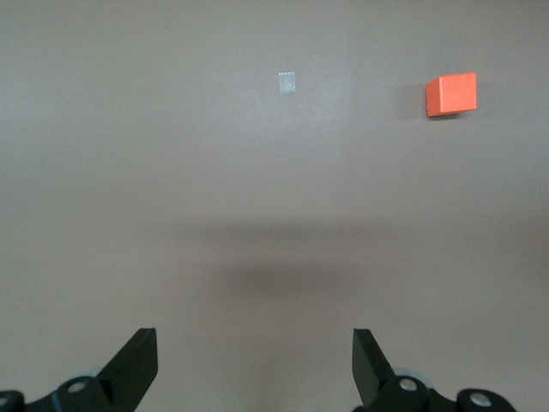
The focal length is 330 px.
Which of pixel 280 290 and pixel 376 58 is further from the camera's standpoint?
pixel 280 290

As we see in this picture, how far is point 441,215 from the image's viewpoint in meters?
0.524

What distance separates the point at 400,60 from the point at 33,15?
0.564 m

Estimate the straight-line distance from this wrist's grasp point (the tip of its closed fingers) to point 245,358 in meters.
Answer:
0.462

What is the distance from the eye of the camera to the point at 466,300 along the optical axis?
544mm

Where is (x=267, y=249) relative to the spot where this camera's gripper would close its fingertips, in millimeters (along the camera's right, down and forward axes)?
(-6, 3, 383)

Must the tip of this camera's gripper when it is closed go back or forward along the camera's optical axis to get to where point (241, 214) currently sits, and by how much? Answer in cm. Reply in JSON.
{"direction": "forward", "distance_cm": 37.6}

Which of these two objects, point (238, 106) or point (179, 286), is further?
point (179, 286)

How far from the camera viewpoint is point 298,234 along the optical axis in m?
0.541

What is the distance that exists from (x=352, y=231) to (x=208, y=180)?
24.7 centimetres

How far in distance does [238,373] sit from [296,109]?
46.1cm

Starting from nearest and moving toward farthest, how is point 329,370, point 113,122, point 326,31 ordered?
1. point 326,31
2. point 113,122
3. point 329,370

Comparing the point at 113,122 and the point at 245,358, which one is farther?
the point at 245,358

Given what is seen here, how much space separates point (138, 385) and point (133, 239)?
46.6 cm

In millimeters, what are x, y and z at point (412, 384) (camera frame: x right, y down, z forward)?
(42, 55, 103)

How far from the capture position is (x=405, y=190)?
1.711 ft

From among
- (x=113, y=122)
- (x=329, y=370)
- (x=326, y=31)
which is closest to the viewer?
(x=326, y=31)

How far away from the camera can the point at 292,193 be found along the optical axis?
0.531 metres

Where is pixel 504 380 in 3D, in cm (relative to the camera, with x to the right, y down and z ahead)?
(38.7, 29.1, 56.1)

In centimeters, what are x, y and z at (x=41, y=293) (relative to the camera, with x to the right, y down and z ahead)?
(-41.6, 14.9, 58.1)

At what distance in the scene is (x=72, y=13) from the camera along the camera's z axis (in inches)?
19.91

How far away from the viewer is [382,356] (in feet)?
0.400

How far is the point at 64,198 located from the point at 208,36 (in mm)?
354

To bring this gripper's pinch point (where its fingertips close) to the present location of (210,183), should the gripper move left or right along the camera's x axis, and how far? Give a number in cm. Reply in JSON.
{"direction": "left", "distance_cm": 9.7}

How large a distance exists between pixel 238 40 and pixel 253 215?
0.269 metres

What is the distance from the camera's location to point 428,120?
50.4cm

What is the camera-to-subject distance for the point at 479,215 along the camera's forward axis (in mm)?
521
